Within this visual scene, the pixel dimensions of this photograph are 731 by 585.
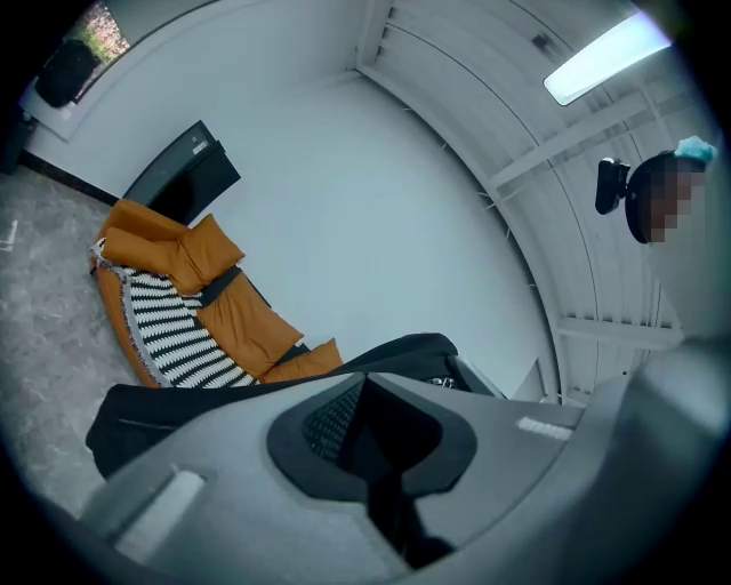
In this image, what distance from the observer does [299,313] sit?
1132 millimetres

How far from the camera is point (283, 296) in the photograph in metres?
1.115

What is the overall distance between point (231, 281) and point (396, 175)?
1.475 m

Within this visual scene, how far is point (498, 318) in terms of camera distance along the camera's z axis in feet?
4.877

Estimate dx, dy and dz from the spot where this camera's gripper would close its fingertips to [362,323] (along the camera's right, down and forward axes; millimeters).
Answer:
(-33, 183, 1106)

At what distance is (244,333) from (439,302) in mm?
1376

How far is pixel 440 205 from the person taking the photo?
1.356m

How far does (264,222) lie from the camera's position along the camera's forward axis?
108.4 cm

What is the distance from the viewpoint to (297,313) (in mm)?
1130

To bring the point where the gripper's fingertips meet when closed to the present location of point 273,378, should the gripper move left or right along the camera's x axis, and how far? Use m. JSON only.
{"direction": "left", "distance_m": 0.546}

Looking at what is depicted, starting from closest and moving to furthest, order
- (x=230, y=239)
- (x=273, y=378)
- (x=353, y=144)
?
(x=273, y=378) < (x=230, y=239) < (x=353, y=144)

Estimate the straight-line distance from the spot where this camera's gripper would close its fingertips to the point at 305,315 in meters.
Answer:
1.121

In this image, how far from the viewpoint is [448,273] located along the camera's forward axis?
136.6 centimetres

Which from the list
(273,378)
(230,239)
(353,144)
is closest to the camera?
(273,378)

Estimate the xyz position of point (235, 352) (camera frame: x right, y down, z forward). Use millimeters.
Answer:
(-704, 333, 772)

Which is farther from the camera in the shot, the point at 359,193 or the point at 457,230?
the point at 457,230

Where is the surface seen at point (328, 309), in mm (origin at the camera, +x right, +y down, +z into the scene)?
(-262, 125, 1172)

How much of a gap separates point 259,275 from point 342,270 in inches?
22.86

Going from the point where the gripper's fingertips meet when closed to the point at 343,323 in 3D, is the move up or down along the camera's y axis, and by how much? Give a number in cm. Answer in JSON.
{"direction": "down", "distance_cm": 17.8}

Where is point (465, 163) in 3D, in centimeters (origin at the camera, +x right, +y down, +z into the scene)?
(101.7, -130.5, 138.3)

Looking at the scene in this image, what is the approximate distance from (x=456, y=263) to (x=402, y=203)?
67.9cm

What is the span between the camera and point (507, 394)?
1.554 metres

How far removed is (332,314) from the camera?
1177 millimetres

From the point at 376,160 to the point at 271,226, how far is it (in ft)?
3.286

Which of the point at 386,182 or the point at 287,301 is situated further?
the point at 386,182

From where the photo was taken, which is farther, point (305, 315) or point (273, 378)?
point (305, 315)

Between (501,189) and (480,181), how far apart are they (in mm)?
216
